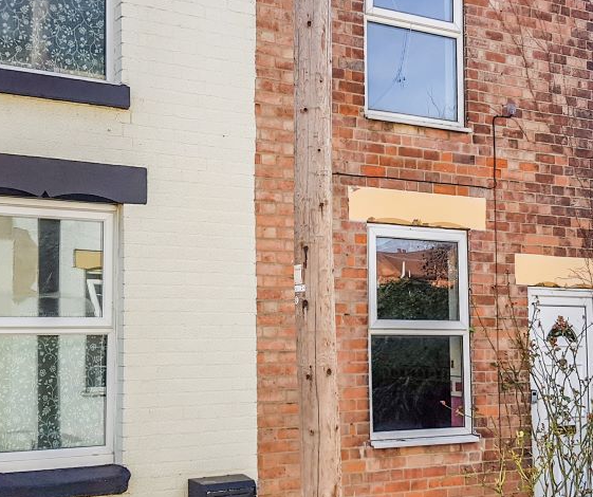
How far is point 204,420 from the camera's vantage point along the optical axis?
7.18 m

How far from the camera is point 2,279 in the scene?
6.60m

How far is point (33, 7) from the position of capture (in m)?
6.85

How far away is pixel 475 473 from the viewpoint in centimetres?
848

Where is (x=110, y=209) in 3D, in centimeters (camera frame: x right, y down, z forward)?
(-126, -27, 696)

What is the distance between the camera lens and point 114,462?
22.5 feet

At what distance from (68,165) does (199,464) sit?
2.24m

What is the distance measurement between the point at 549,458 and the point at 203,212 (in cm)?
306

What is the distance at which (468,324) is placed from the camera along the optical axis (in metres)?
8.58

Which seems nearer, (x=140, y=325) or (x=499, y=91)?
(x=140, y=325)

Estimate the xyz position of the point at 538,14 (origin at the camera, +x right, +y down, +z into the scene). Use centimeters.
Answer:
(228, -221, 927)

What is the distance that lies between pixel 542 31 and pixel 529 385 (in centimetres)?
330

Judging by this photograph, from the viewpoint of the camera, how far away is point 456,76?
878 centimetres

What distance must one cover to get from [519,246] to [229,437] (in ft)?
10.6

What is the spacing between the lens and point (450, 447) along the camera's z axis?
27.5 feet

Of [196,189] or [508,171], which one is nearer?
[196,189]

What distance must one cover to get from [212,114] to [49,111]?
1.21 m

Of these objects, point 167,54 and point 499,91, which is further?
point 499,91

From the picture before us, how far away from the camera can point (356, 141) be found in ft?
26.5

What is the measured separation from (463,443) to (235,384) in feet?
7.29

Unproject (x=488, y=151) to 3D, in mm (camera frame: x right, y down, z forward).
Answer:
(1706, -856, 8820)
